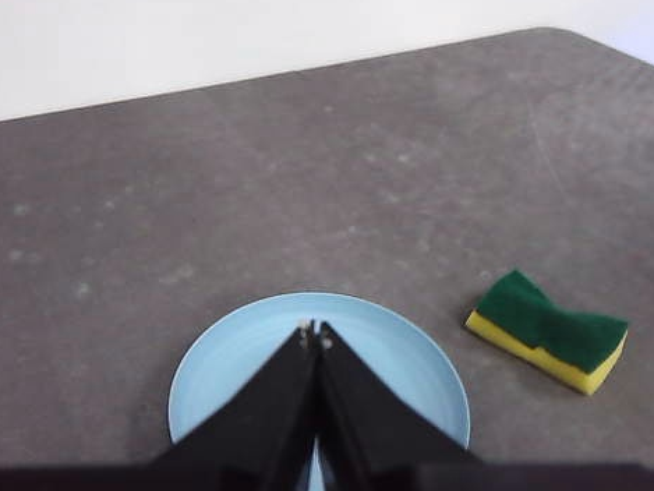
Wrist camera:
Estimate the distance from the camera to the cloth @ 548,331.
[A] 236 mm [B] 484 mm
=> [B]
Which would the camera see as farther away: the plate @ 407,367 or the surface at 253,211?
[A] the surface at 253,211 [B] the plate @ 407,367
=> [A]
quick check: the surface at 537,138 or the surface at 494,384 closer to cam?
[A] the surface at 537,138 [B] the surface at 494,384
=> [B]
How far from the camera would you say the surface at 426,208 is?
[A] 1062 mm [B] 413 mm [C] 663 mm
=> [C]
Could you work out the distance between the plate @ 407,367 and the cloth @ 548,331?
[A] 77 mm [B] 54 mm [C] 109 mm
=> [C]
